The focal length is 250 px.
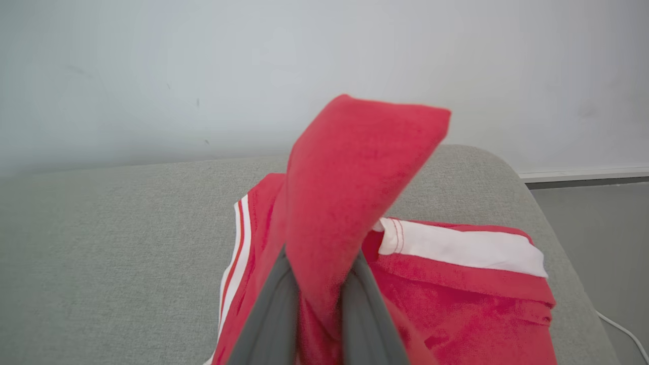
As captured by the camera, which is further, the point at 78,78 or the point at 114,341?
the point at 78,78

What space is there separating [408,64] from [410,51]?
1.9cm

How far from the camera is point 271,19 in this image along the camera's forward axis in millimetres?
310

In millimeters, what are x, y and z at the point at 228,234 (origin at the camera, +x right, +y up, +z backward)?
(-104, -59, -274)

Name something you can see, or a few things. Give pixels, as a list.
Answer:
- grey floor (598, 233)
- garment (350, 178)
- thin white cable (623, 329)

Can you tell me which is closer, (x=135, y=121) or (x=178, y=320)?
(x=178, y=320)

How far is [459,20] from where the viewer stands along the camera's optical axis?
0.977 feet

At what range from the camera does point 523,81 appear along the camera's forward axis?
36.5 centimetres

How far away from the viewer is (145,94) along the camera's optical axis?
1.360 feet

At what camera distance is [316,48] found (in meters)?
0.34

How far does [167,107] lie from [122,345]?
36.8cm

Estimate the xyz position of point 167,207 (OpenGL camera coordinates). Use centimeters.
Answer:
(-19.1, -3.2, -30.4)

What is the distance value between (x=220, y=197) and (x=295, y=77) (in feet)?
0.69

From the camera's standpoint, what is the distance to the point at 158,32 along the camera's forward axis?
0.33 metres

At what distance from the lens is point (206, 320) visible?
0.23 meters

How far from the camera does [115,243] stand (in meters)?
0.28

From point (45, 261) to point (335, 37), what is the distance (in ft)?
1.49
